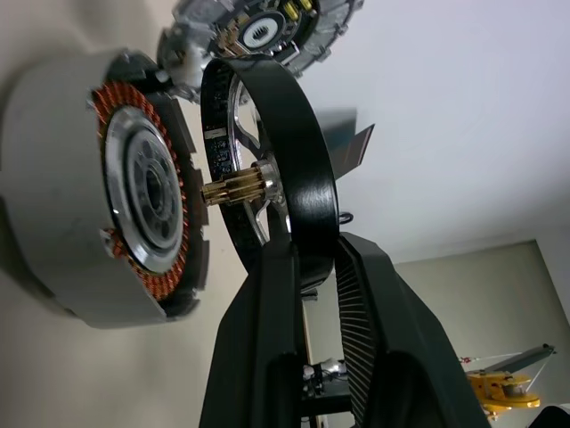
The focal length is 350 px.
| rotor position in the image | [279, 135] |
